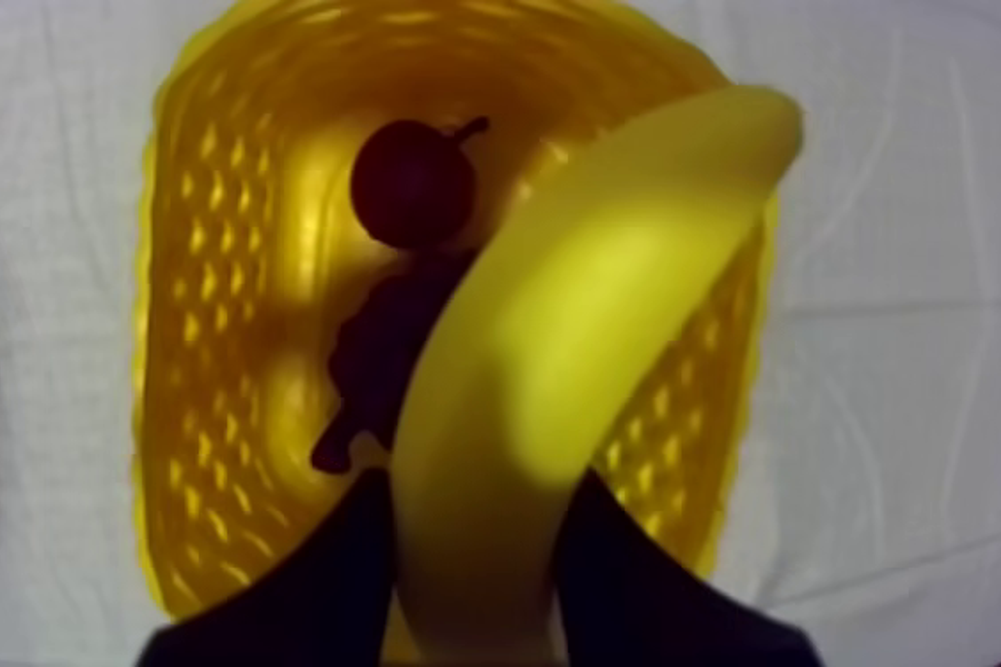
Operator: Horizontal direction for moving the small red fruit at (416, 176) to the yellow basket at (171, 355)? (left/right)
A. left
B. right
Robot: A
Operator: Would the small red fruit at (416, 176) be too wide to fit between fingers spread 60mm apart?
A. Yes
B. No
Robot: B
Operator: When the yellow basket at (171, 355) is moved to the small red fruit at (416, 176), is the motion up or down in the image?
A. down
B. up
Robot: B
